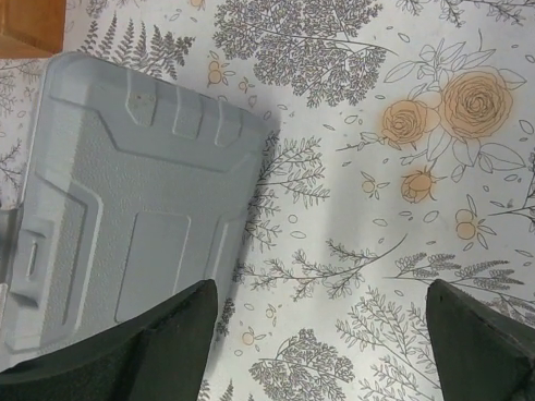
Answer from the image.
[request] Give the lateral move that would center the gripper on the grey case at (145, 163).
1) 9cm right
2) 9cm left
[reply] 2) 9cm left
[request] What's the distance from my viewpoint to the grey case?
1) 10cm
2) 45cm
3) 22cm
[reply] 3) 22cm
